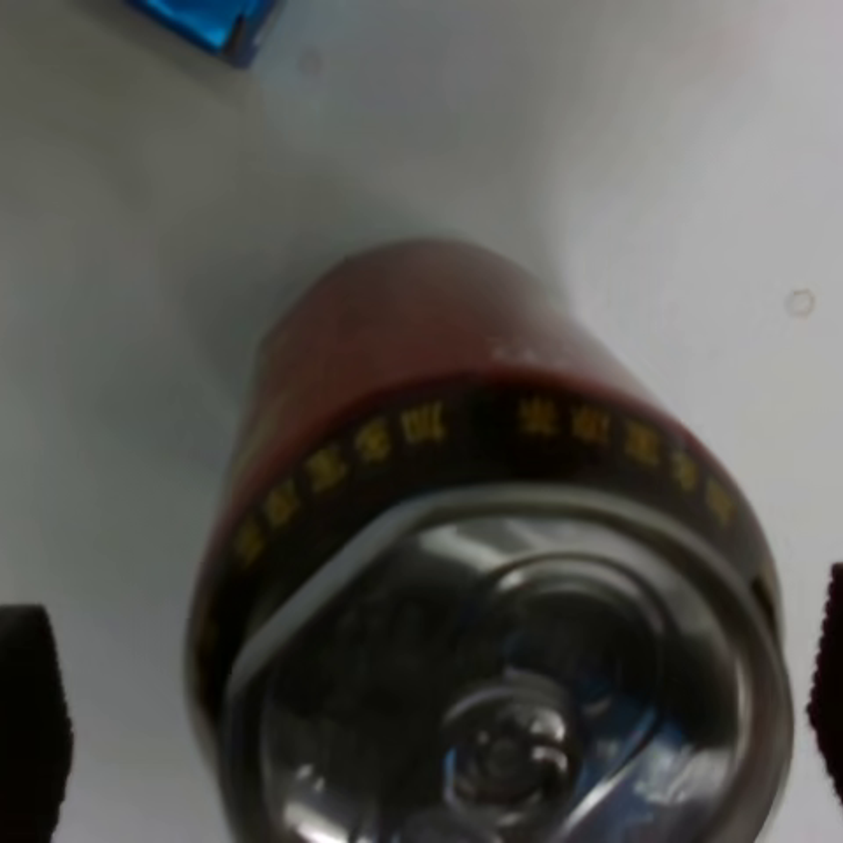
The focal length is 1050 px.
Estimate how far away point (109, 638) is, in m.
0.218
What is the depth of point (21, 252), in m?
0.194
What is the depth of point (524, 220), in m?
0.193
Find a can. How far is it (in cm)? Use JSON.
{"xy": [485, 582], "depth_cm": 9.5}
